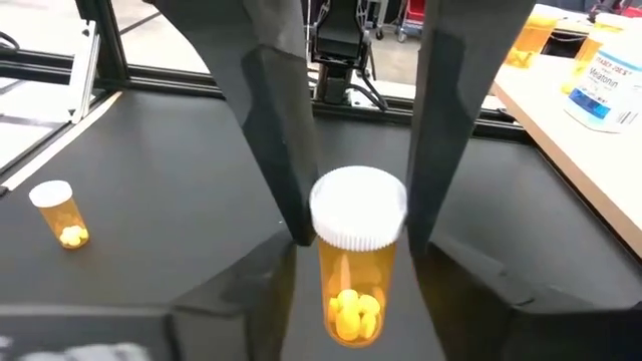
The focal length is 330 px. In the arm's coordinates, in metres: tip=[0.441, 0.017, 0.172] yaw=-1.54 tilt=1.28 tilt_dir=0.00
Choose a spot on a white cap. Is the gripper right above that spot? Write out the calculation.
White cap: pixel (357, 196)
Where the gripper would land: (354, 236)
Error right in the picture: about -0.004 m
Error up in the picture: about -0.011 m (measured parallel to the ground, though from here the point appears above the landing spot)
Picture right, in the arm's axes = (cos(yaw), sin(yaw)) = (cos(-1.54), sin(-1.54)) = (0.031, -1.000)
Picture up, in the arm's axes = (-sin(yaw), cos(yaw)) = (1.000, 0.031)
Move = error right * picture right + error up * picture up = -0.004 * (0.031, -1.000) + (-0.011) * (1.000, 0.031) = (-0.011, 0.004) m
Target = tip + move = (0.441, 0.017) + (-0.011, 0.004) = (0.430, 0.021) m
Length of the move = sqrt((-0.011)^2 + 0.004^2) = 0.012 m
Lined up (within 0.02 m)? 0.012 < 0.02, so yes
